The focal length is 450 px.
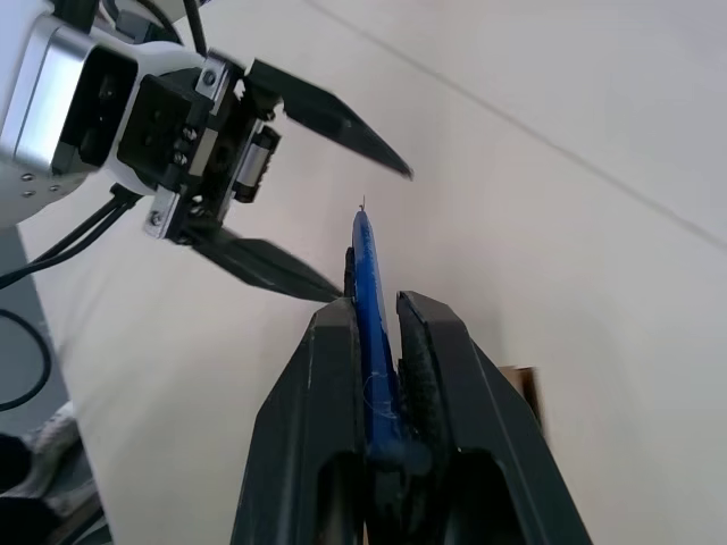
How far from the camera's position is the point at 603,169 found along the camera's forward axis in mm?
313

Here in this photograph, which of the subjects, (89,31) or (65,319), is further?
(65,319)

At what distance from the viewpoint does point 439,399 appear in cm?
6.4

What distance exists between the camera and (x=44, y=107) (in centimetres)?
12.9

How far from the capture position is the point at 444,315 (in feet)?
0.265

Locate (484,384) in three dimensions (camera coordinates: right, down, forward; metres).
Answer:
(0.019, 0.017, 0.067)

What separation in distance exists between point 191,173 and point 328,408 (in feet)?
0.407

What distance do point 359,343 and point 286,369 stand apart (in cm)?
1.2

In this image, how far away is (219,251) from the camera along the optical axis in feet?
0.574

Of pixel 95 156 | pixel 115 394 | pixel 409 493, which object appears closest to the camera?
pixel 409 493

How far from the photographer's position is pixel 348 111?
0.180 meters

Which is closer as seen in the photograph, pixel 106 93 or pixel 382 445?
pixel 382 445

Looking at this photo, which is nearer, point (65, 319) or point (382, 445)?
point (382, 445)

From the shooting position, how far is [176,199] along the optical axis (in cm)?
16.3

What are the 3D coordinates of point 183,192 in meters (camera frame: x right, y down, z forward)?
(-0.063, -0.029, 0.163)

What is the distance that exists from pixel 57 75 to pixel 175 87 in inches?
1.35

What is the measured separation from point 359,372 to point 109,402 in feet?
1.029

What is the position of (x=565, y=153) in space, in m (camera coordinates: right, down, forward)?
(0.153, -0.087, 0.327)

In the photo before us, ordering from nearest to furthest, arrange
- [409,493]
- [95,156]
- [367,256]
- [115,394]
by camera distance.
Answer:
1. [409,493]
2. [367,256]
3. [95,156]
4. [115,394]

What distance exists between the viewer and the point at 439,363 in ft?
0.224

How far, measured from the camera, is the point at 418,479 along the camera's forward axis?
60 mm

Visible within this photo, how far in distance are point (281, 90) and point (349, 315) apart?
12.8cm
